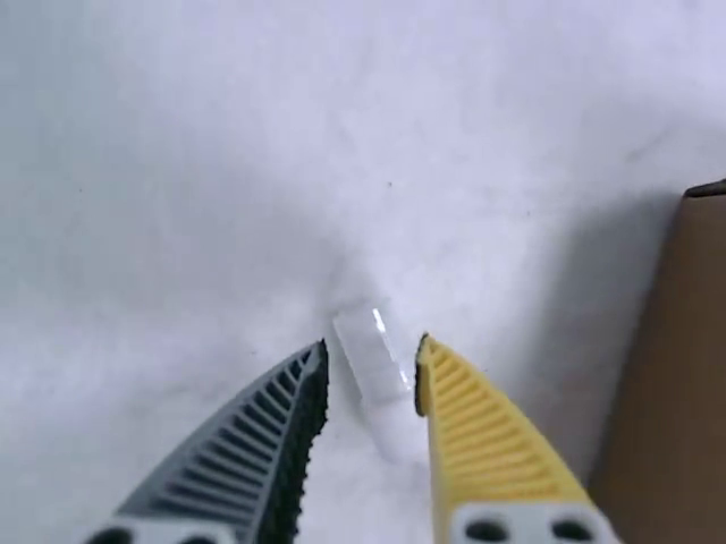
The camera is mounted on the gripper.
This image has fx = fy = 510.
**Question:** Need to know how much deeper point (607, 331) is than point (535, 461). Round it.
**Answer:** With point (535, 461) set to zero depth, point (607, 331) sits at 0.07 m.

**Question:** Between point (534, 65) and point (549, 493), which is at greater depth?
**Answer:** Of the pair point (534, 65) and point (549, 493), the one farther out is point (534, 65).

**Question:** So how far away from us is point (477, 94) in this picture? Round it.
**Answer:** Along the camera's viewing axis, point (477, 94) is 0.15 m out.

**Question:** what is distance of point (246, 380) to the camera
Round it.
**Answer:** Point (246, 380) has a depth from the camera of 0.15 m.

**Question:** Estimate the camera's range to point (423, 364). Round it.
**Answer:** The estimated depth of point (423, 364) from the camera is 0.12 m.

**Question:** From point (535, 461), how far is point (477, 94)? Round it.
**Answer:** Between point (535, 461) and point (477, 94), the distance is 0.11 m.

